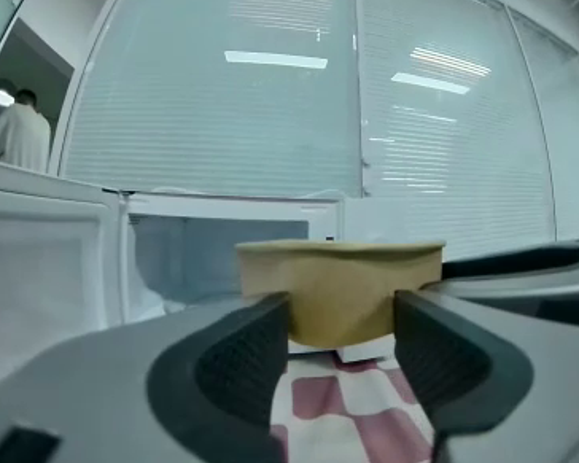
[INFO] pixel (517, 97) camera depth: 72 centimetres
[INFO] distance from camera to pixel (330, 66): 70 centimetres
[INFO] pixel (345, 46) observed depth: 69 centimetres
[INFO] pixel (151, 178) depth: 71 centimetres
[INFO] pixel (468, 120) distance from lens: 72 centimetres
[INFO] pixel (482, 233) range from camera: 75 centimetres
[INFO] depth at pixel (196, 108): 70 centimetres
